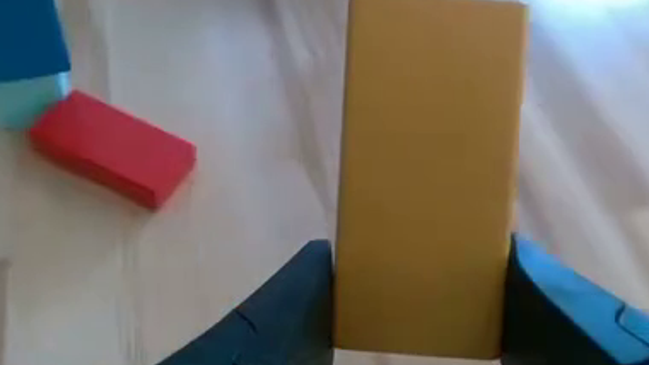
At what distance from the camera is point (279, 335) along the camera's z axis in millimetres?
69

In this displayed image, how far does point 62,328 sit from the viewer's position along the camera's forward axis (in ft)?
0.68

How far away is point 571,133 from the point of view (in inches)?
12.01

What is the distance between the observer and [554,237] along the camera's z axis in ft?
0.86

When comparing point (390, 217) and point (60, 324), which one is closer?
point (390, 217)

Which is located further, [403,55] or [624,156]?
[624,156]

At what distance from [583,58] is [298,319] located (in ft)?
1.11

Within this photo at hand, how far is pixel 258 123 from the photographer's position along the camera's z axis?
0.28 meters

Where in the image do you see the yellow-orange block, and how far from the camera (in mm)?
(432, 166), 92 mm

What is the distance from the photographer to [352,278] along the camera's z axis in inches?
3.74

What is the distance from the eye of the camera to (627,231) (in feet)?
0.89

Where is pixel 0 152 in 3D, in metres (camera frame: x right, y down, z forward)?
(-0.137, -0.013, 0.245)

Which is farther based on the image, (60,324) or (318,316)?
(60,324)

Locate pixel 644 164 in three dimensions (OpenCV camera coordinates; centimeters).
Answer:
(18.1, -1.0, 30.0)

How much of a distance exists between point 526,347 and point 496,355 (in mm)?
13

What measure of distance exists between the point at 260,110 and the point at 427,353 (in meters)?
0.20

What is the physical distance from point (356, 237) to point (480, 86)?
3.3cm

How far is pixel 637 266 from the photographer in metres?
0.26
